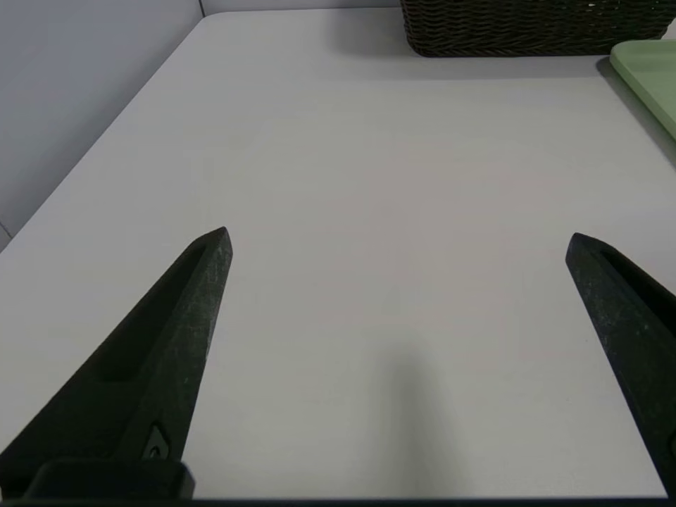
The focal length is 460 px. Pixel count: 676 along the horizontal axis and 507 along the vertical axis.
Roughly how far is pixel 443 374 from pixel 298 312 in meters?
0.074

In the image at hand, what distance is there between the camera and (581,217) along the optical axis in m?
0.253

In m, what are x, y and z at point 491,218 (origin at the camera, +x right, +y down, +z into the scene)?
(0.090, -0.020, 0.259)

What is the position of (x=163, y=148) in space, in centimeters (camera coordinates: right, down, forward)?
(-12.8, -7.7, 34.1)

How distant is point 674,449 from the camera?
7.6 centimetres

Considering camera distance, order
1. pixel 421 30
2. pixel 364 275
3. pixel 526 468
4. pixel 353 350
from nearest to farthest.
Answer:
1. pixel 526 468
2. pixel 353 350
3. pixel 364 275
4. pixel 421 30

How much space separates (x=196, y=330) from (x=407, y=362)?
0.120 m

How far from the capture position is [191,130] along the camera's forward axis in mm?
358

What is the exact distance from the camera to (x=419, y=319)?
0.213 m

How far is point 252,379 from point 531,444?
115 mm

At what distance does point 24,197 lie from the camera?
1.042ft

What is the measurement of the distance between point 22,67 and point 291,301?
0.829 ft

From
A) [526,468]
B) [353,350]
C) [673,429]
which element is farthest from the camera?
[353,350]

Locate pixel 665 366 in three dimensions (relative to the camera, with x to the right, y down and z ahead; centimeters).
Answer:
(6.0, 2.1, 7.8)

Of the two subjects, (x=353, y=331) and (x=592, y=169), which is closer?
(x=353, y=331)

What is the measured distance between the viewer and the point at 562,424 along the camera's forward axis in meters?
0.171

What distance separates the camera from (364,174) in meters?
0.300

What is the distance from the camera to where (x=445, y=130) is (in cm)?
33.2

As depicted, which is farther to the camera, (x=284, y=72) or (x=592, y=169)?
(x=284, y=72)

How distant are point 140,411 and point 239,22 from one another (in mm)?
562

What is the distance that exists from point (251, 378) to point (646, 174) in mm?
270

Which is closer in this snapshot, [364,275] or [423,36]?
[364,275]

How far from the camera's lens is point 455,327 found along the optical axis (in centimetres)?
20.8
